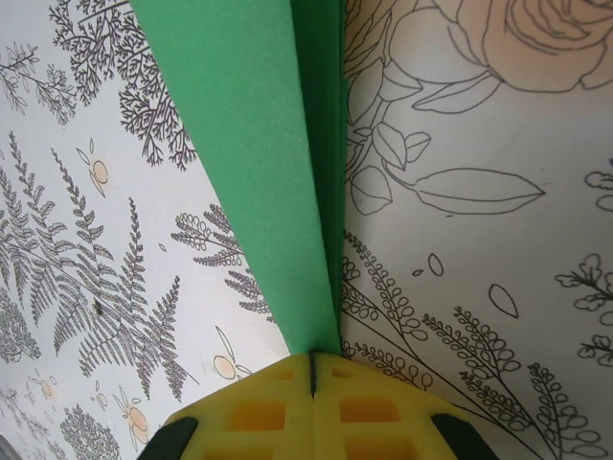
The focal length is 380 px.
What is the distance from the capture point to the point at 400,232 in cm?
7.4

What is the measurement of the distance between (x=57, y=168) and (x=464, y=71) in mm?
136

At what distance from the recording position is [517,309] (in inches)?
2.61

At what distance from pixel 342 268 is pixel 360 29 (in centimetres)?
4.8

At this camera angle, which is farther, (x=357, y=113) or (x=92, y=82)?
(x=92, y=82)

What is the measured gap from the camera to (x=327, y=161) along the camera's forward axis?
7.5 centimetres

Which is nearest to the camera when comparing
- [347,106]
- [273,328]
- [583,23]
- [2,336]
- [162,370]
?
[583,23]

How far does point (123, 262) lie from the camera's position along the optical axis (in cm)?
12.7

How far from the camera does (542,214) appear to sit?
0.061 metres

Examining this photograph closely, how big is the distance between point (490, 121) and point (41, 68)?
137mm

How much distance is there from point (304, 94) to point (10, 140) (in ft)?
0.454

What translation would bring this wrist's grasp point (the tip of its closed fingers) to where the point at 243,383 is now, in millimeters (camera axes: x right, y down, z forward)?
(-14, -5, -19)

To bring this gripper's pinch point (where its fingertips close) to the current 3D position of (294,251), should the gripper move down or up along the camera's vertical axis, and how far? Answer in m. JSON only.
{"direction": "up", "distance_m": 0.031}

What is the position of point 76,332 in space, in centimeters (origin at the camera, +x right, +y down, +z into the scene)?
(-10.0, 4.4, 15.9)

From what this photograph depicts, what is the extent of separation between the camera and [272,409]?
0.232ft

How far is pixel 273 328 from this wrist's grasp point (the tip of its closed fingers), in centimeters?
1.5

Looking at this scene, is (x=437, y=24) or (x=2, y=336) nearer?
(x=437, y=24)

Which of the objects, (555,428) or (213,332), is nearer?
(555,428)

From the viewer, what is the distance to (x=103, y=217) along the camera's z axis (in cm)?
12.6

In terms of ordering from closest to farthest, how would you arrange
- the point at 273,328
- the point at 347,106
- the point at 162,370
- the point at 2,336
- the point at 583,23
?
the point at 583,23 < the point at 347,106 < the point at 273,328 < the point at 162,370 < the point at 2,336

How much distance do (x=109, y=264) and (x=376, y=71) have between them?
0.112 metres

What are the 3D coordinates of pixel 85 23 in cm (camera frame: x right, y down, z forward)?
(-6.4, -5.9, 10.5)

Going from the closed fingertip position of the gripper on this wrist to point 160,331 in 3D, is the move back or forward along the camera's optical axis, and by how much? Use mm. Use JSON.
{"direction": "forward", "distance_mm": 32}

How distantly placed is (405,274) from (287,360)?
0.033m

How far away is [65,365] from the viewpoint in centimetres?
17.4

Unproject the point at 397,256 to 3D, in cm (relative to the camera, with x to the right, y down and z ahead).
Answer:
(1.8, 0.5, 7.5)

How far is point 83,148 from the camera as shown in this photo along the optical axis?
121 mm
